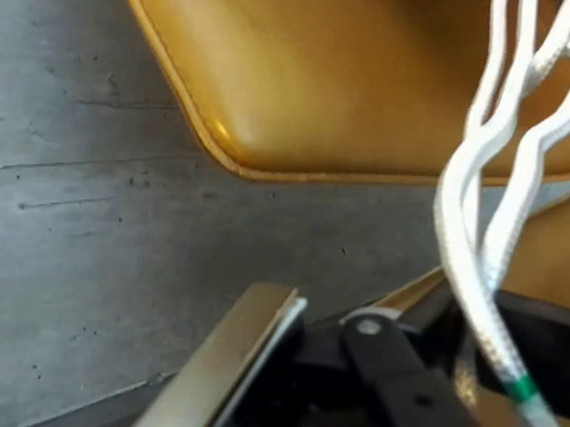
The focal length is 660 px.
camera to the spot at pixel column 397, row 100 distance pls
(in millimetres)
311 mm.
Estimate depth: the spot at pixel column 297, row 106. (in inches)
10.7 in.
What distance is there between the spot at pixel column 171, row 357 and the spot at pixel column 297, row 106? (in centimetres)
25.5 cm.
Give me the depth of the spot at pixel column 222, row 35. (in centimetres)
27.5 cm.
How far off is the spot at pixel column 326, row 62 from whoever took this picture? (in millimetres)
297 mm.
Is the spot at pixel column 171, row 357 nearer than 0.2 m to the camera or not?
No.
